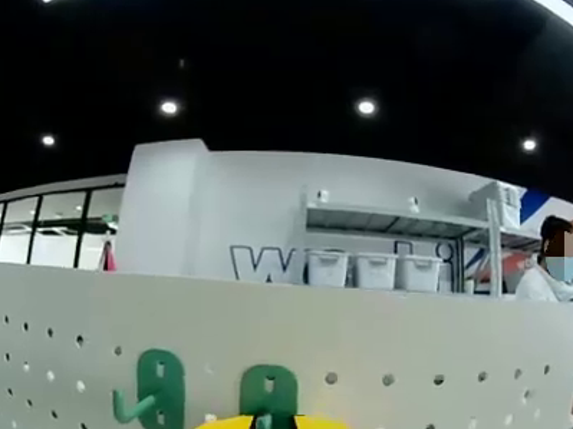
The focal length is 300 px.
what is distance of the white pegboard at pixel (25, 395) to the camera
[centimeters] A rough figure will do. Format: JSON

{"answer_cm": 11}

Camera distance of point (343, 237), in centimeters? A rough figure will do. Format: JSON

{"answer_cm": 260}

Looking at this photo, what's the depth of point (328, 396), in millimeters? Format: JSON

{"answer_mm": 111}

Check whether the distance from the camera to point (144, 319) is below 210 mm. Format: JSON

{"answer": true}

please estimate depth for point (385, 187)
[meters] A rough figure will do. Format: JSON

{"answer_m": 2.74}

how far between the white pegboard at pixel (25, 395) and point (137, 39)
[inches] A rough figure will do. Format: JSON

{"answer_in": 103}

